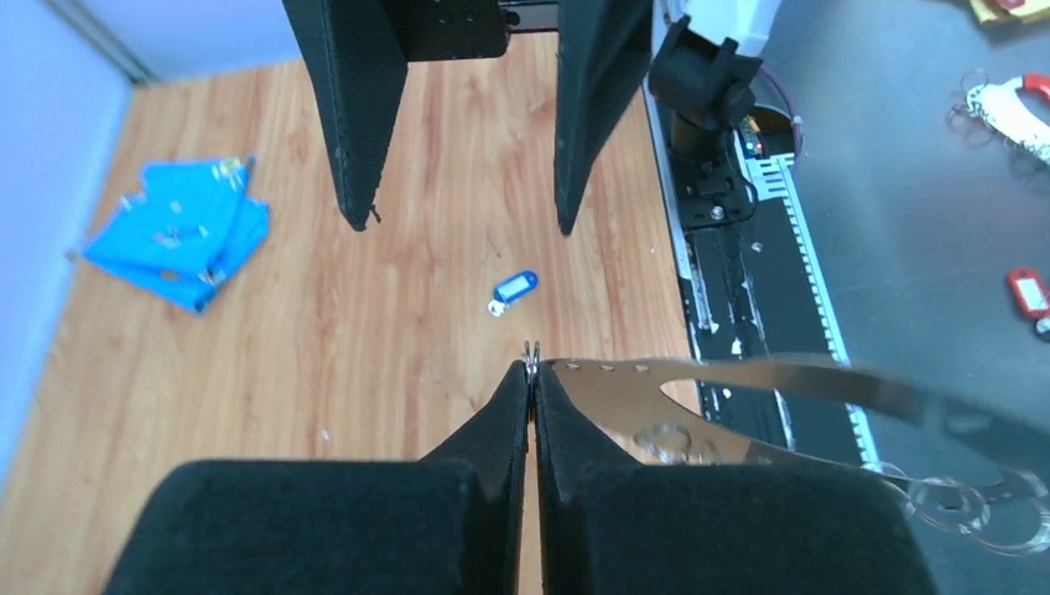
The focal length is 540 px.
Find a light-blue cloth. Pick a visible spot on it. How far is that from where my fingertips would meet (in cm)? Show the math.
Where the fingertips would meet: pixel (531, 369), depth: about 14.9 cm
Light-blue cloth: pixel (176, 242), depth: about 60.7 cm
Forward = object depth - fingertip depth = 60.7 - 14.9 = 45.8 cm
Right of the fingertips: about -41.0 cm
Down from the fingertips: about -8.8 cm
Total distance = sqrt(forward^2 + right^2 + down^2) = sqrt(45.8^2 + (-41.0)^2 + (-8.8)^2) = 62.1 cm
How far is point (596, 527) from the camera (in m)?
0.034
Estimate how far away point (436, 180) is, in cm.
61.5
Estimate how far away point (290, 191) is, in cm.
64.2
